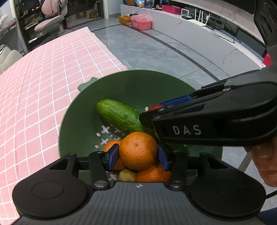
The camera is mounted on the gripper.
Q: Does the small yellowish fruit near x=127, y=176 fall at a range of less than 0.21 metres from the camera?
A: Yes
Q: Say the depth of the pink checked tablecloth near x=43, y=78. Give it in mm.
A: 317 millimetres
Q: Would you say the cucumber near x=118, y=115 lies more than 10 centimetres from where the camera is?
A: Yes
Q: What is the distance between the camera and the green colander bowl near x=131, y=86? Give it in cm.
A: 20.8 centimetres
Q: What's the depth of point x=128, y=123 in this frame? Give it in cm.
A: 17.2 centimetres
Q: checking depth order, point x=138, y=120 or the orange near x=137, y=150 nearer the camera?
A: The orange near x=137, y=150
